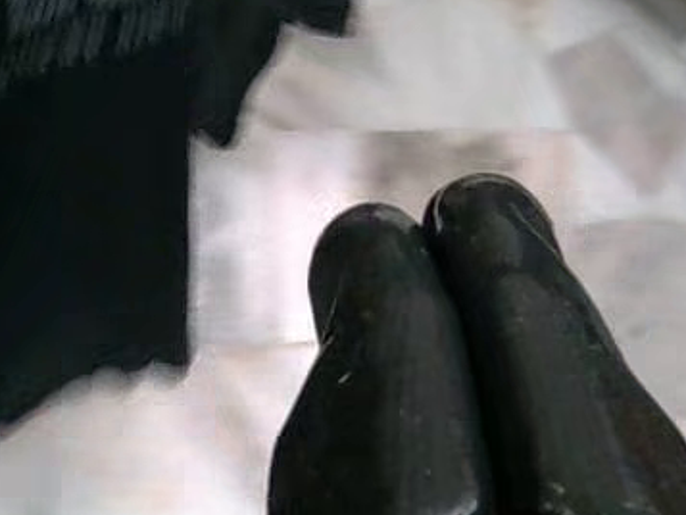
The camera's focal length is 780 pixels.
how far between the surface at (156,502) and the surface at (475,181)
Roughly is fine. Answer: 76 cm
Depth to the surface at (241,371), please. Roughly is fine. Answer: 87 cm
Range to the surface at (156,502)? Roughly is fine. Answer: 78 cm
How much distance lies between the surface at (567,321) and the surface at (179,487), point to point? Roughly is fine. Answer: 79 cm
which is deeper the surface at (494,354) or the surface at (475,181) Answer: The surface at (475,181)
